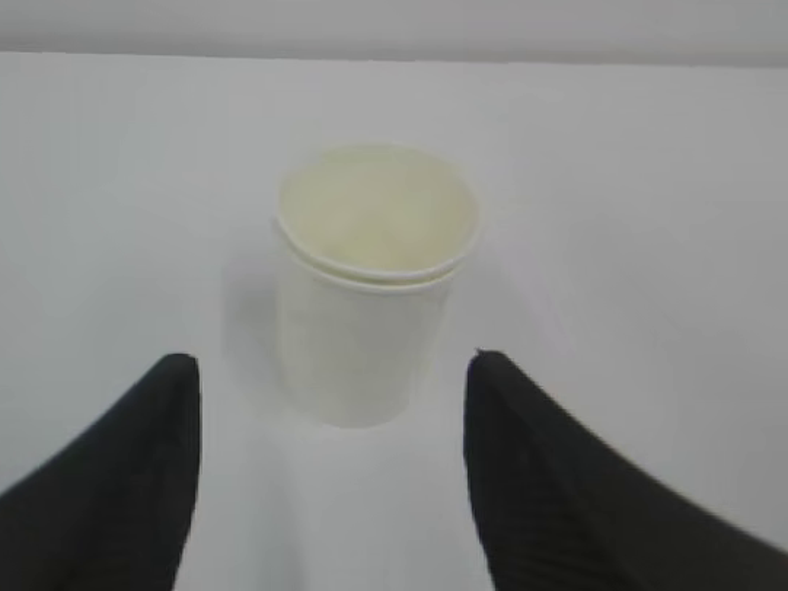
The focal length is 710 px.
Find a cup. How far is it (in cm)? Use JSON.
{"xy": [375, 219], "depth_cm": 26.4}
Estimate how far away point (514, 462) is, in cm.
9.4
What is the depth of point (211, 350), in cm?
28.2
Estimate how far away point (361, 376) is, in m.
0.24
